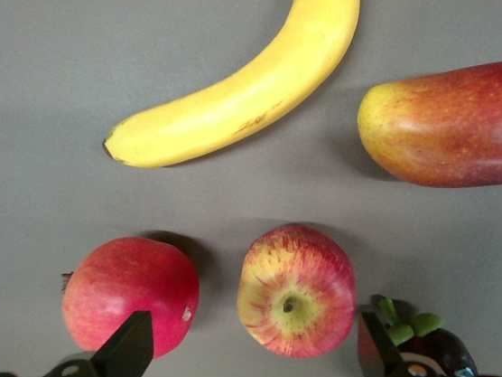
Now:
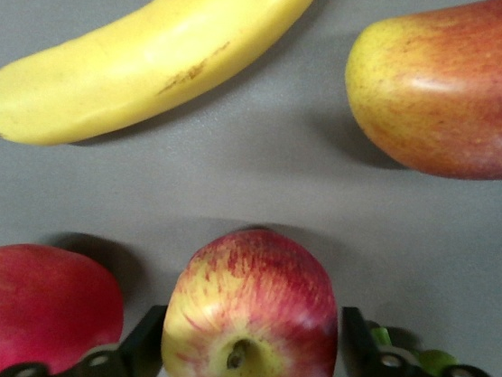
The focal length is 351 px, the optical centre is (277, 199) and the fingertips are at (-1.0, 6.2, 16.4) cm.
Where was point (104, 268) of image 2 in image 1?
[185, 255]
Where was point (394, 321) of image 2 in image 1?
[396, 294]
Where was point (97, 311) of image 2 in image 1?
[187, 282]
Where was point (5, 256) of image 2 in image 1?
[125, 244]
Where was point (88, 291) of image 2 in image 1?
[181, 268]
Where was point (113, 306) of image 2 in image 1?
[194, 280]
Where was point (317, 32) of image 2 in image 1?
[337, 86]
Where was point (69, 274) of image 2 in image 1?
[168, 256]
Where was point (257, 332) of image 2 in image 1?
[303, 288]
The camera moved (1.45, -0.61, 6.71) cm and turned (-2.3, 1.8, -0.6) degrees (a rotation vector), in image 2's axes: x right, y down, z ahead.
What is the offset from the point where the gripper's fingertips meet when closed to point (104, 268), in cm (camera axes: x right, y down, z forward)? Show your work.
Match in image 1: (185, 255)
Lens distortion: small
Corrected for the turn = (185, 255) rotated by (2.3, -1.8, 0.6) degrees = (173, 240)
Parallax in x = 173 - 104 = 69 px
Pixels from centre = 173 - 277 = -104 px
Depth = (focal length * move right - pixels from centre * move ahead) / parallax = (351 * 1.45 - (-104) * 6.71) / 69 = (508.95 - (-697.84)) / 69 = 1206.79 / 69 = 17.5 cm
Right of the camera = (x - centre x) * depth / focal length = (104 - 277) * 17.5 / 351 = -8.6 cm
Down from the camera = (y - centre y) * depth / focal length = (268 - 199) * 17.5 / 351 = 3.4 cm
From the fingertips = (right, down, depth) - fingertips = (-8.6, 3.4, 17.5) - (-1.0, 6.2, 16.4) = (-7.6, -2.8, 1.1) cm
Would the fingertips close on that exact spot? no
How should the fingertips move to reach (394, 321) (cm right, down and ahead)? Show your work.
Match in image 1: (396, 294)
Lens distortion: small
Corrected for the turn = (396, 294) rotated by (2.3, -1.8, 0.6) degrees = (382, 279)
Parallax in y = 279 - 321 = -42 px
Pixels from centre = 279 - 199 = 80 px
Depth = (focal length * move down - pixels from centre * move ahead) / parallax = (351 * (-0.61) - 80 * 6.71) / (-42) = (-214.11 - 536.8) / (-42) = -750.91 / (-42) = 17.9 cm
Right of the camera = (x - centre x) * depth / focal length = (394 - 277) * 17.9 / 351 = 6.0 cm
Down from the camera = (y - centre y) * depth / focal length = (321 - 199) * 17.9 / 351 = 6.2 cm
From the fingertips = (right, down, depth) - fingertips = (6.0, 6.2, 17.9) - (-1.0, 6.2, 16.4) = (7.0, 0.0, 1.5) cm
Would the fingertips close on that exact spot? no
